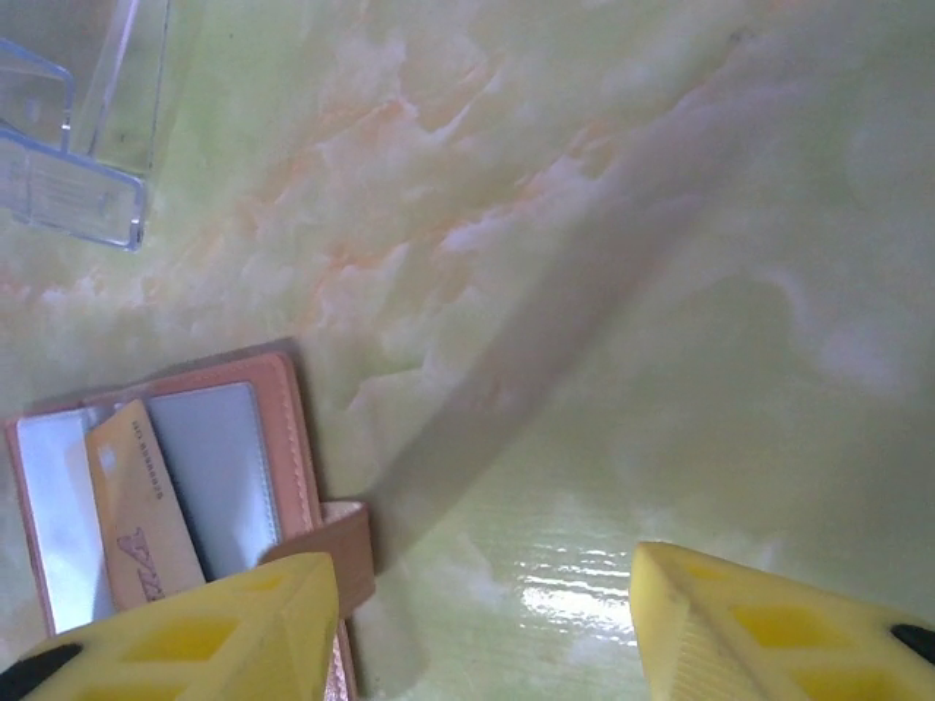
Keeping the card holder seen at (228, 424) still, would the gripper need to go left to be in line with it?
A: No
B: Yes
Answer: B
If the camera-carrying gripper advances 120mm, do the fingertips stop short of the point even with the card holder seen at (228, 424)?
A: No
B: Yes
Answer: A
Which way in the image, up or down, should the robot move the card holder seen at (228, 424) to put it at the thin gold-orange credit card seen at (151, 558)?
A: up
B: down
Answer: B
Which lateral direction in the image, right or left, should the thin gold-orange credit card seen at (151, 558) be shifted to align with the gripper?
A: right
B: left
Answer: A
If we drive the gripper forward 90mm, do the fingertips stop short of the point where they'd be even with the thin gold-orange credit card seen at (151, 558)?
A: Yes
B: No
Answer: B
